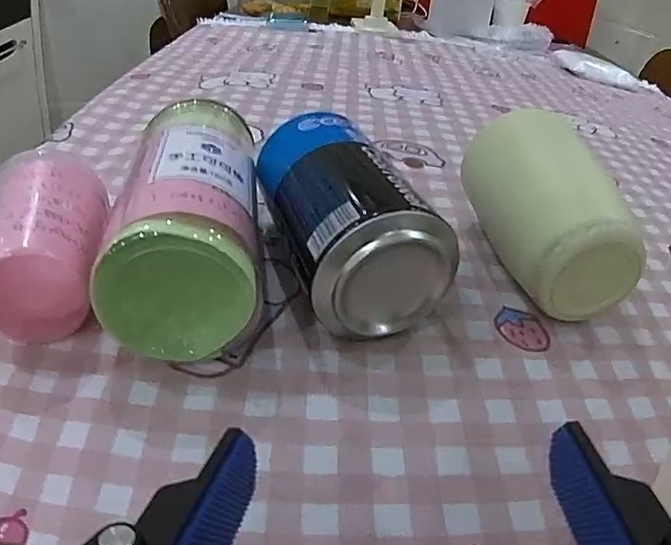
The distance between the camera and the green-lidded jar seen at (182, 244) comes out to 17 cm.
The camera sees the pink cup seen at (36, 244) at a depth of 18 cm.
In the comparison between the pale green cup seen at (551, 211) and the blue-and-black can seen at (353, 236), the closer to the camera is the blue-and-black can.
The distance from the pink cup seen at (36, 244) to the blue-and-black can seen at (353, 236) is 13 cm.
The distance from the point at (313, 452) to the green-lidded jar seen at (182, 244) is 9 cm.
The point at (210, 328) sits 20 cm from the camera.
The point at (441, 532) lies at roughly 15 cm from the camera.
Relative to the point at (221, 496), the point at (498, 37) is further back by 72 cm.
